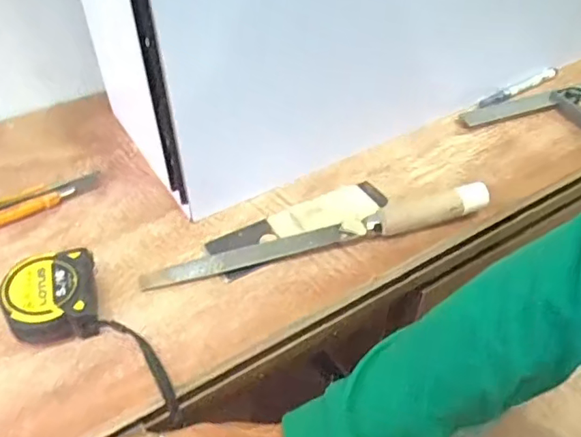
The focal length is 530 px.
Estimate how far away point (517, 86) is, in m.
0.636
